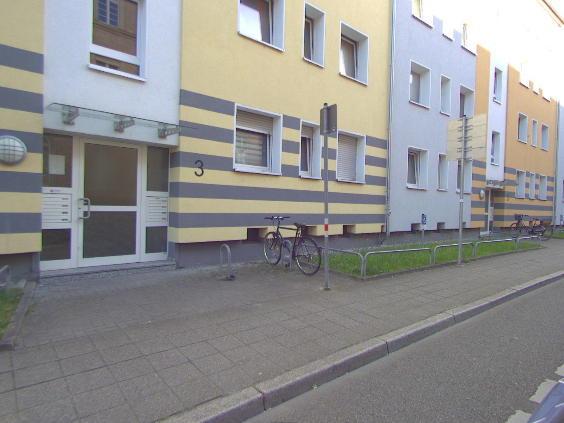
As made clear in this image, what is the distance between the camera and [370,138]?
10.3 m

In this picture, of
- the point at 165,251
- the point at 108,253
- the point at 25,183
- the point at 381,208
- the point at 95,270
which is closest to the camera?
the point at 25,183

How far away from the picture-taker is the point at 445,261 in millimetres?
8172

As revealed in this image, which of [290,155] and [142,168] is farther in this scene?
[290,155]

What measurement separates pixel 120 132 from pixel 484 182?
1448 centimetres

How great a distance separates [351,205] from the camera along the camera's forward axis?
984cm

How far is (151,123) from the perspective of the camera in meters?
6.21

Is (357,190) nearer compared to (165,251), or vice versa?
(165,251)

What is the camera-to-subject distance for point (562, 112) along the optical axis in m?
20.6

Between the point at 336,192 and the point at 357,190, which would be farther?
the point at 357,190

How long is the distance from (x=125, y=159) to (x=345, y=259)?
5364 millimetres

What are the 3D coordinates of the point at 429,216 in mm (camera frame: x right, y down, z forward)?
(5277, 158, 12407)

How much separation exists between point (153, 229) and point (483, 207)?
1381 cm

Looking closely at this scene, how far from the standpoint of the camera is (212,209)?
23.0ft

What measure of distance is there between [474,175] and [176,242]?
1273 centimetres

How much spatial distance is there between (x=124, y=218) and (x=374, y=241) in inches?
287

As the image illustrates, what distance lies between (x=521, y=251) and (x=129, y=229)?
1118 centimetres

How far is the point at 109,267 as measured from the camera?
6051 mm

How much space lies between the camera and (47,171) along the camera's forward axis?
562 cm

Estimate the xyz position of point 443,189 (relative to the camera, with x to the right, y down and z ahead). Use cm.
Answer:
(601, -80, 1290)

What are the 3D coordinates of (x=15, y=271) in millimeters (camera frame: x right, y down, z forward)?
(-3869, 834, 5173)

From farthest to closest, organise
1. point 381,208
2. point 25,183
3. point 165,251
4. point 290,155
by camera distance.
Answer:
1. point 381,208
2. point 290,155
3. point 165,251
4. point 25,183

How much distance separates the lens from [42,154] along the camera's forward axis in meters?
5.52
